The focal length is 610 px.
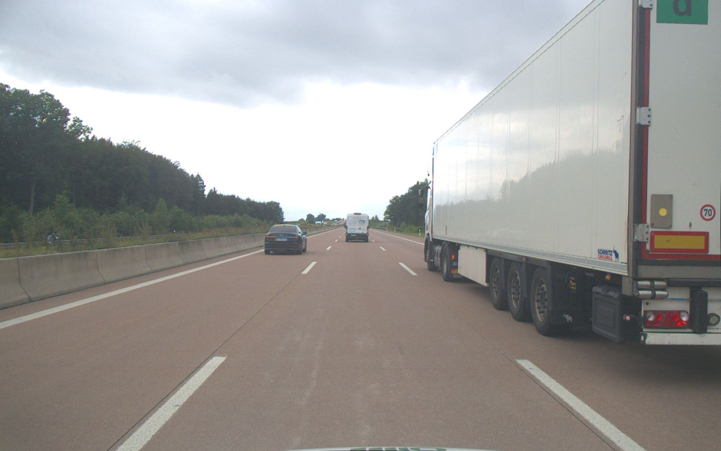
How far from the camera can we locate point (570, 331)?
25.3ft

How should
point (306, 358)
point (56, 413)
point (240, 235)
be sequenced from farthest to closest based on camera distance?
point (240, 235), point (306, 358), point (56, 413)

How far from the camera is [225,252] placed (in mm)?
28915

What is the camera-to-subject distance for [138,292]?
13306mm

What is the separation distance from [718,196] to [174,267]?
1847 centimetres

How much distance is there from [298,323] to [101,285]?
735cm

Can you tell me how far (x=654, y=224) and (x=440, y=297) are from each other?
7.93 m

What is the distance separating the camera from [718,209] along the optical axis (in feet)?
15.1

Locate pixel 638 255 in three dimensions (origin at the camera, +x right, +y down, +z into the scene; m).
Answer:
(2.54, 0.30, 5.66)

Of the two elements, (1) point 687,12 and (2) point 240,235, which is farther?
(2) point 240,235

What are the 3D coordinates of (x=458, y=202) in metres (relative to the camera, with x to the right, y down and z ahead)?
(2.29, -0.46, 15.06)

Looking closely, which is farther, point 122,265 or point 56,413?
point 122,265

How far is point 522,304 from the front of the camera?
9646 mm

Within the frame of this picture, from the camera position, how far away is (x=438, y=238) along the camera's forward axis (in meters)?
18.7

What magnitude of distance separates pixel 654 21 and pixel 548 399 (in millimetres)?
3366

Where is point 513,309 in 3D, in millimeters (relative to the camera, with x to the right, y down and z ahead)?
(2501, 1416, 10288)

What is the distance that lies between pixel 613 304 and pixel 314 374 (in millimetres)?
3526

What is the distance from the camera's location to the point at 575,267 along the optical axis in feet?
24.1

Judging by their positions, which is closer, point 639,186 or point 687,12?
point 687,12

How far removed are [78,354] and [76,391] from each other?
169 centimetres

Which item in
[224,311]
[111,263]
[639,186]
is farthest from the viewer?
[111,263]

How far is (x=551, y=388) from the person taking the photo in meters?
5.76

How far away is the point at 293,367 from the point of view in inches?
260
